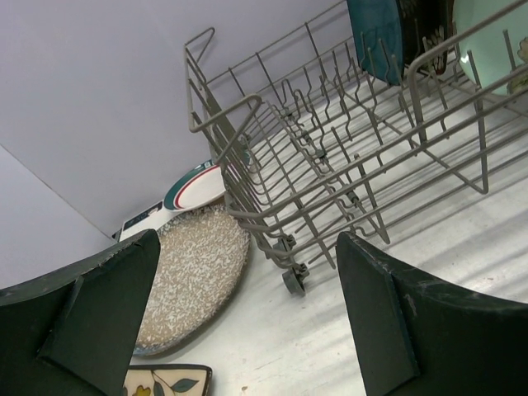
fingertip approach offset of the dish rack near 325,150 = 30.8 centimeters
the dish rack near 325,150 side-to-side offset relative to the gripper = Right by 11.1 centimeters
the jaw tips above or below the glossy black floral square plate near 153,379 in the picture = Above
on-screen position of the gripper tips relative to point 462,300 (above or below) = Above
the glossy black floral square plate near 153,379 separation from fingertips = 33.2 centimeters
